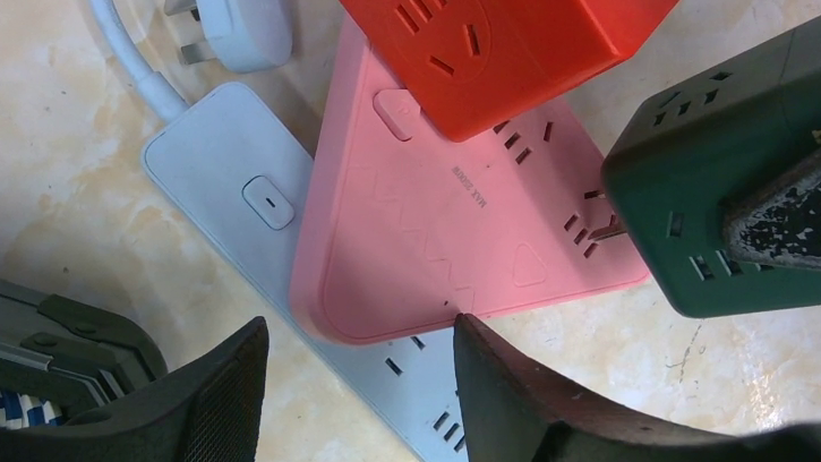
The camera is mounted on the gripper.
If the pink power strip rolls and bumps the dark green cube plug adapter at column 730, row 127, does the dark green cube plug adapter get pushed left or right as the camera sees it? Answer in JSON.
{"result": "right"}
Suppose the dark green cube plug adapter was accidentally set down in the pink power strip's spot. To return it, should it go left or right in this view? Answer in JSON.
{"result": "right"}
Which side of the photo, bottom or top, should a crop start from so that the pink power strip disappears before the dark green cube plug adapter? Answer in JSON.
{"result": "bottom"}
